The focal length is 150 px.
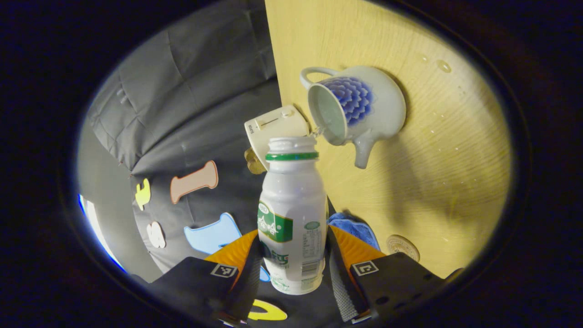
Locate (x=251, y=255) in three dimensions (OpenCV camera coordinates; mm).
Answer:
(-32, 76, 89)

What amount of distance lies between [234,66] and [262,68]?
137mm

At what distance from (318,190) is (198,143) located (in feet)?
2.475

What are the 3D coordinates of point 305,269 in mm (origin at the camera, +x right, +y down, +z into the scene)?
(10, 105, 101)

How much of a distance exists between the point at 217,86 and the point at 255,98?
216 millimetres

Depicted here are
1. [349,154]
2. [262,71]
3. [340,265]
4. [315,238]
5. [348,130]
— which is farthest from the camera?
[262,71]

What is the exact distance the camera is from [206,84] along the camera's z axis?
0.488 metres

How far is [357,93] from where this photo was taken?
4.22 inches

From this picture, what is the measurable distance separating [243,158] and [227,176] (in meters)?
0.112

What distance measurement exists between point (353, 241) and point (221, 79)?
77.1 cm

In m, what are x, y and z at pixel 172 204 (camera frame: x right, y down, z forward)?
(-0.604, 0.213, 0.514)

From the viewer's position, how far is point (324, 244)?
0.341ft

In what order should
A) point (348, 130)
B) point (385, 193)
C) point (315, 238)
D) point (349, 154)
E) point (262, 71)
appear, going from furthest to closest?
point (262, 71)
point (349, 154)
point (385, 193)
point (348, 130)
point (315, 238)

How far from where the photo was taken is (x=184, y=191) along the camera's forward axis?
21.52 inches

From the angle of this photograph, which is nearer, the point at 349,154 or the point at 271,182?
the point at 271,182

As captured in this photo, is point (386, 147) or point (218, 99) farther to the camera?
point (218, 99)

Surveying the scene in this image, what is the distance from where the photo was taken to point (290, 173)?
98mm

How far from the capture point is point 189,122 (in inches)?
23.81

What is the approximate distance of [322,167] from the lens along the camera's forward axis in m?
0.526

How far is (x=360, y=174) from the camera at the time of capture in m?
0.294

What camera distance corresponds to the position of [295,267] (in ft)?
0.320

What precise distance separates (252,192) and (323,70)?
50.7cm

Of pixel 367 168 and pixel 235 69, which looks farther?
pixel 235 69
